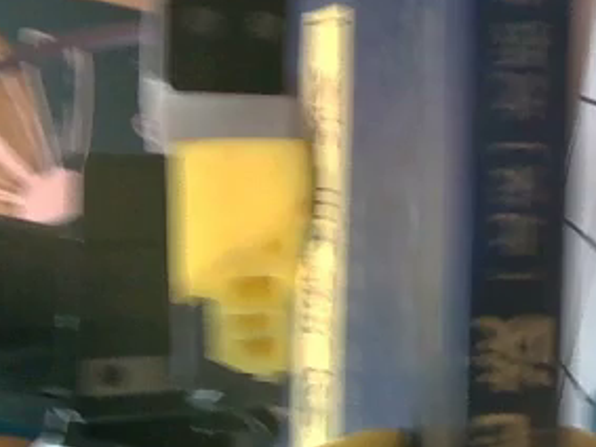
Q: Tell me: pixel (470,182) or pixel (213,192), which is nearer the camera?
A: Pixel (470,182), it seems.
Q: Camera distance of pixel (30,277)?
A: 28.3 centimetres, roughly.
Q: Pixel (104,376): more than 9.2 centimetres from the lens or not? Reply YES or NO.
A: YES.
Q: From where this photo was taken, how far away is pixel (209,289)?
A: Its depth is about 17.6 centimetres.
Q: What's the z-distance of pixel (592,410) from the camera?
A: It's 53.5 centimetres away.
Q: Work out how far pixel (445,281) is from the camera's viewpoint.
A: Roughly 6.0 centimetres.
